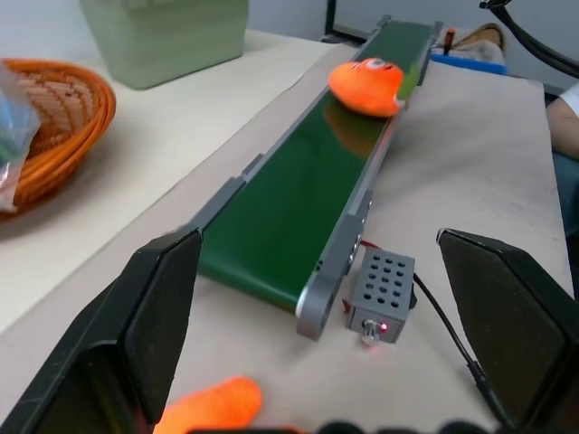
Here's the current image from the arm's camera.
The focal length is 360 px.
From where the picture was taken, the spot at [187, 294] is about 88 millimeters away.
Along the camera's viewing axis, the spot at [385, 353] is 243 millimeters out.
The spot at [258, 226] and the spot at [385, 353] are 123 millimeters apart.
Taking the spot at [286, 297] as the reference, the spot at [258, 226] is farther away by 40 millimeters.
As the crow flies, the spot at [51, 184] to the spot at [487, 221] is 416 millimeters.
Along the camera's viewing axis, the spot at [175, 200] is 358 millimeters out.
